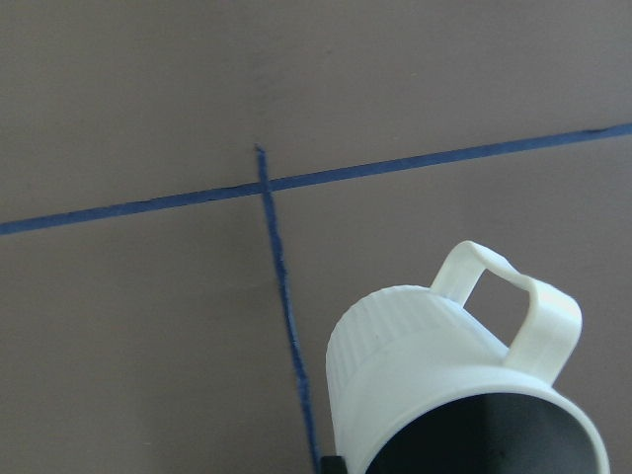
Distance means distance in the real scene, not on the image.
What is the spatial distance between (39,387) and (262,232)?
0.217 m

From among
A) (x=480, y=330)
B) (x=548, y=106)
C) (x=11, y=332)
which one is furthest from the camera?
(x=548, y=106)

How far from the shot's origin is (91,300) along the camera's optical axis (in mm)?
376

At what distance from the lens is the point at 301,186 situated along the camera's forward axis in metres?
0.393

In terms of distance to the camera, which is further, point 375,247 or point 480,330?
point 375,247

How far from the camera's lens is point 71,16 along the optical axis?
0.403 meters

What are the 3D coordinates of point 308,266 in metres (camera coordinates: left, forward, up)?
(0.007, 0.384, -0.022)

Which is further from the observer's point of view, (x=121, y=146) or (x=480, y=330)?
(x=121, y=146)

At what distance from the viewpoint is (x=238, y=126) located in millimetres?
396

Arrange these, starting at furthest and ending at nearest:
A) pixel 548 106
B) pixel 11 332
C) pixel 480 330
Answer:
pixel 548 106 > pixel 11 332 > pixel 480 330

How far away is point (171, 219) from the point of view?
0.386 m

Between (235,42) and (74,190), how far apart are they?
0.615 ft

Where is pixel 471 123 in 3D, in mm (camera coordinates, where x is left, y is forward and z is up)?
(-136, 402, 101)

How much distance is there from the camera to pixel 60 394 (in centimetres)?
36.7

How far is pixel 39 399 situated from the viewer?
0.367m

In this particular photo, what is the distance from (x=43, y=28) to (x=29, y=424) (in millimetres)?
336

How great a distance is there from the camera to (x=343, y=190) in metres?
0.393

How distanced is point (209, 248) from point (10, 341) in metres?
0.177

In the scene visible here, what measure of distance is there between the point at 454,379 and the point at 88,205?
340 millimetres

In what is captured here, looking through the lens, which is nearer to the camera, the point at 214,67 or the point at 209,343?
the point at 209,343

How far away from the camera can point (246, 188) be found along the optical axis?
39.1cm

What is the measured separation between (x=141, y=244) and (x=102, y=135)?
0.330ft

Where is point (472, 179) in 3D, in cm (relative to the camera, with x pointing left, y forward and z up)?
(-13.5, 39.6, 5.2)
